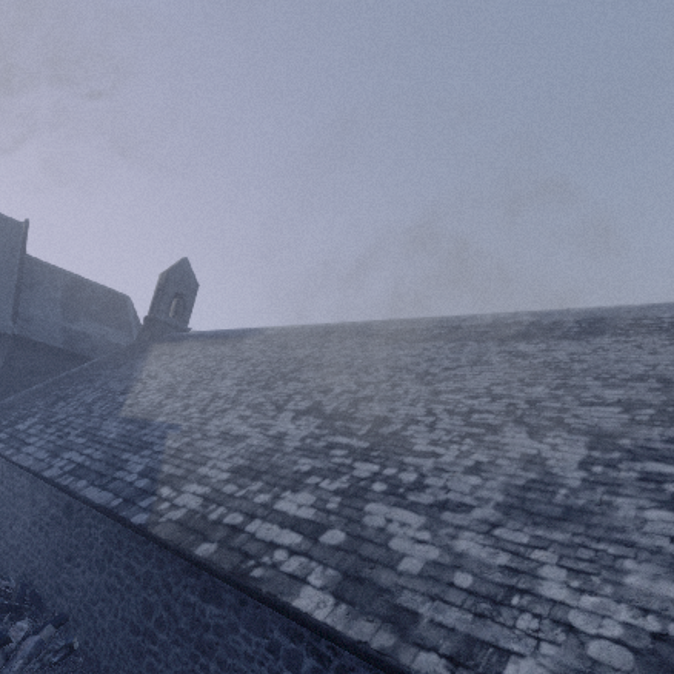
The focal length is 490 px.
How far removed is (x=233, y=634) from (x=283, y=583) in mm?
1164

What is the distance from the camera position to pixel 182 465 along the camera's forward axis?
9692 millimetres

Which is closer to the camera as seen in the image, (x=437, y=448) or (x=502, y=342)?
(x=437, y=448)

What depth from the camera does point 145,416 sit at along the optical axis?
13.3 meters

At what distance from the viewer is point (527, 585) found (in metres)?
4.74

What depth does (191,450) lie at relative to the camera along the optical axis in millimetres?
10257

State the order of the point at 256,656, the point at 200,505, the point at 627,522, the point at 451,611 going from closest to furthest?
the point at 451,611
the point at 627,522
the point at 256,656
the point at 200,505

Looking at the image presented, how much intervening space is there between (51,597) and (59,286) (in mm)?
20318

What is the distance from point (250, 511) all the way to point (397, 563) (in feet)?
9.25

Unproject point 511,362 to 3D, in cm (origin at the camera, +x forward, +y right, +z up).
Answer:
(1011, 357, -58)

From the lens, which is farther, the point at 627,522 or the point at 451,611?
the point at 627,522

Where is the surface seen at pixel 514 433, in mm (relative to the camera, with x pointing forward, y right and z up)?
(7516, 2740, -1527)

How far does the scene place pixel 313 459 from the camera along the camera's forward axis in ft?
27.5

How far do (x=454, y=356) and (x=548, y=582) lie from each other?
6878mm

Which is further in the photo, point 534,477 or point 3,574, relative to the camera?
point 3,574

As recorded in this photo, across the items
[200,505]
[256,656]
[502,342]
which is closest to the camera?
[256,656]

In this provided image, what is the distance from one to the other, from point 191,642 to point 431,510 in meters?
3.83

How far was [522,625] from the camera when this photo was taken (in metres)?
4.33

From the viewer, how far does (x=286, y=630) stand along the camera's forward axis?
5.51 meters

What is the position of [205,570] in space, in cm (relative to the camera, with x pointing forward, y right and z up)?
(655, -183, -326)

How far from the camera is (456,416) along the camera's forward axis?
852cm

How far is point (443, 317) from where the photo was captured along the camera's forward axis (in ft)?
44.5

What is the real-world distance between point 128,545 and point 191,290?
18195mm
